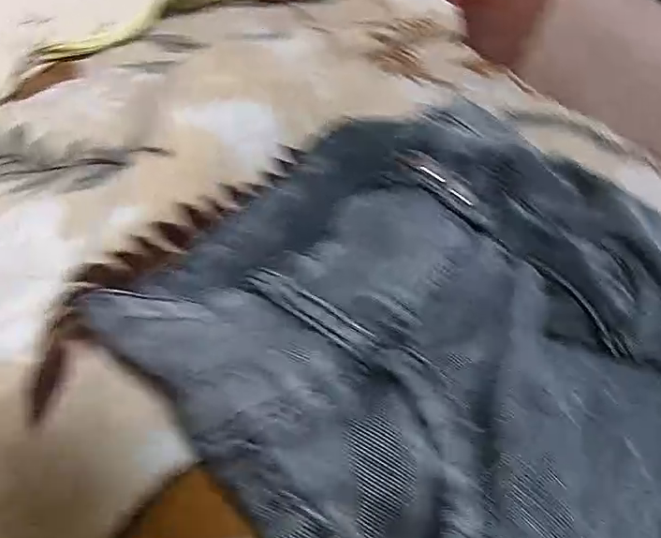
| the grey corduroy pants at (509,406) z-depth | 18 centimetres. |
